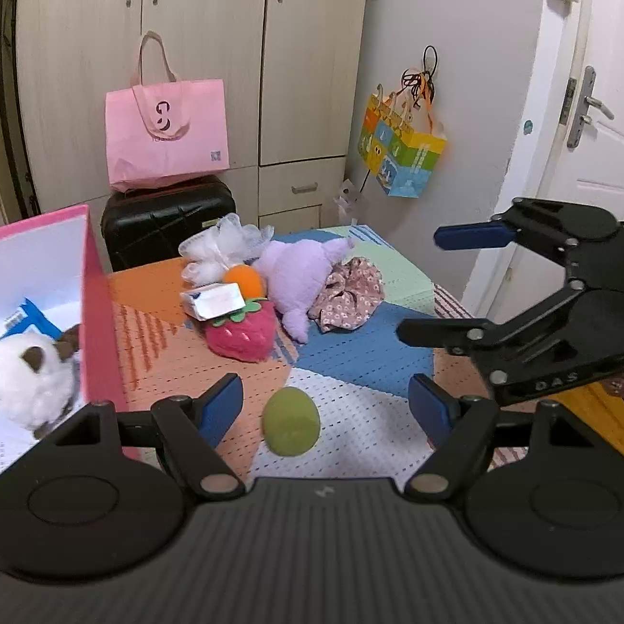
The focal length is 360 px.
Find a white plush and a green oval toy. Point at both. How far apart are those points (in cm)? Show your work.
White plush: at (29, 378), depth ≈ 18.7 cm
Green oval toy: at (291, 421), depth ≈ 24.1 cm
Offset across the image ≈ 18.9 cm
Depth offset = 24.1 − 18.7 = 5.4 cm
Distance = √(offset across the image² + depth offset²) = √(18.9² + 5.4²) = 19.7 cm
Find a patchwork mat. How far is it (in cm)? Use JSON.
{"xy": [365, 345], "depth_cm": 33.9}
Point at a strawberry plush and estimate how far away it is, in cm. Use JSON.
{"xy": [241, 333], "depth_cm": 29.5}
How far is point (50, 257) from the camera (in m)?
0.28
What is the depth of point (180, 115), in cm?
78.0
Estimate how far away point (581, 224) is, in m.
0.18
